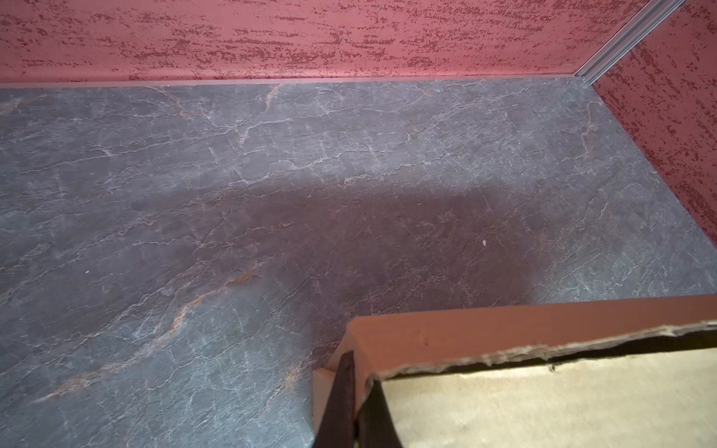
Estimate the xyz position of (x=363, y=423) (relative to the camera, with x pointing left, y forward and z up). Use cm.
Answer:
(-0.2, 6.4, -4.8)

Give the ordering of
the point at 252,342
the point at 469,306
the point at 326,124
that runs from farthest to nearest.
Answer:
1. the point at 326,124
2. the point at 469,306
3. the point at 252,342

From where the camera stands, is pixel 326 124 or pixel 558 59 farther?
pixel 558 59

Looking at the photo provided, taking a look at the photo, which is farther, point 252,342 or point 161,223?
point 161,223

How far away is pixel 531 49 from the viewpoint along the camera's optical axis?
489mm

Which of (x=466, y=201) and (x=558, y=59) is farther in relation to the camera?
(x=558, y=59)

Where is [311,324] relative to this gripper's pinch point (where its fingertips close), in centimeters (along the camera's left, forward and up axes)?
(4.5, 15.6, -4.5)

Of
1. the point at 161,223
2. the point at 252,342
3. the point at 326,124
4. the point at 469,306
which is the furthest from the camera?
the point at 326,124

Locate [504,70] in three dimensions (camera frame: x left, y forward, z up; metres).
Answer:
(-0.305, 0.517, 0.292)

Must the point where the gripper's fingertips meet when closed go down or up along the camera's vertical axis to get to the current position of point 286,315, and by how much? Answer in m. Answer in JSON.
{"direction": "down", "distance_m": 0.036}

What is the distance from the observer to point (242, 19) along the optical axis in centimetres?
31.0

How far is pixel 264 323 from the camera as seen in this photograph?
0.24 meters

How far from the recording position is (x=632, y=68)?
53.7 centimetres

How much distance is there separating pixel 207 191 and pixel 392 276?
0.23 m

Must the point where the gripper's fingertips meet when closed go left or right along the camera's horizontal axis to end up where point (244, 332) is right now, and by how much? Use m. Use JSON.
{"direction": "left", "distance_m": 0.104}

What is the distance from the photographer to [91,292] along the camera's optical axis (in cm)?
22.2

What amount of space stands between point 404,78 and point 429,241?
0.903 ft

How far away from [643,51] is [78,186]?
37.81 inches

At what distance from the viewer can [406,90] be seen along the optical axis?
0.42 metres

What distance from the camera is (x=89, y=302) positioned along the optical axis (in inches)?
8.63

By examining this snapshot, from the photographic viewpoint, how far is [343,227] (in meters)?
0.30

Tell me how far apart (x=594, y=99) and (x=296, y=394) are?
75.4 cm

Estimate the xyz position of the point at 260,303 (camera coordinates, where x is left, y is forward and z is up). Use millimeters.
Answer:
(94, 249, -75)

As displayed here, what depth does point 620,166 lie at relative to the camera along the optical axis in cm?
46.6

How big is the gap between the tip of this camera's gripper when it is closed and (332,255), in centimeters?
19.0

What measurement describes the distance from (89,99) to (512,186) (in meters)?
0.56

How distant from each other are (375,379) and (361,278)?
20.5cm
